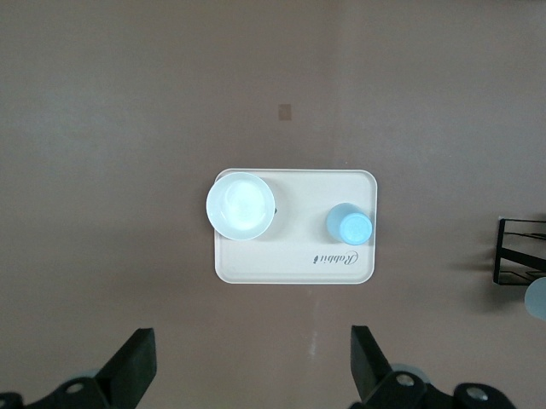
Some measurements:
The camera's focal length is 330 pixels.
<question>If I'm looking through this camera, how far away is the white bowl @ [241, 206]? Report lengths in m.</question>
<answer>Its depth is about 0.613 meters.</answer>
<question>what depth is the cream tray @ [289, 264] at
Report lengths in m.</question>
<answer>The camera is 0.643 meters from the cream tray @ [289, 264].</answer>
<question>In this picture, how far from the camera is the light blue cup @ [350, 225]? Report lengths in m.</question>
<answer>It's roughly 0.549 meters from the lens.</answer>
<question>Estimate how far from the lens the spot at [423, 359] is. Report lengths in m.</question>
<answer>0.665 meters or so.</answer>
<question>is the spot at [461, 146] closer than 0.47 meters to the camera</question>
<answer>no</answer>
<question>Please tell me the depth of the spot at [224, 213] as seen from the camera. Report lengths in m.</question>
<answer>The spot at [224, 213] sits about 0.609 meters away.</answer>
